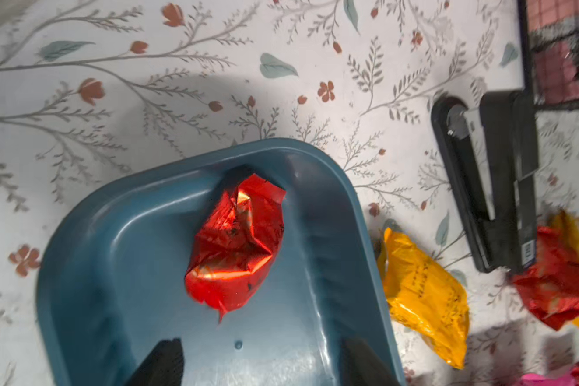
Prompt: Would a 0.1 m advance of the TCP along its approach vector fall short of the black stapler? Return a boolean.
Response: true

Prompt: How far forward along the gripper's pointing direction does the orange-yellow foil sachet @ (x=425, y=295) sit relative to the gripper's fingertips?
Response: 0.093 m in the pointing direction.

Prompt: depth of the red sachet @ (x=241, y=233)
Response: I'd say 0.187 m.

Prompt: Which way is the orange-yellow foil sachet @ (x=425, y=295), left or right of the gripper jaws?
Response: That's right.

Prompt: Left or right of the gripper: the black stapler?
Response: Confirmed: right.

Prompt: What lateral offset do the fingertips have to make up to be aligned with the red sachet @ (x=241, y=233)?
Response: Estimate: 0.010 m left.

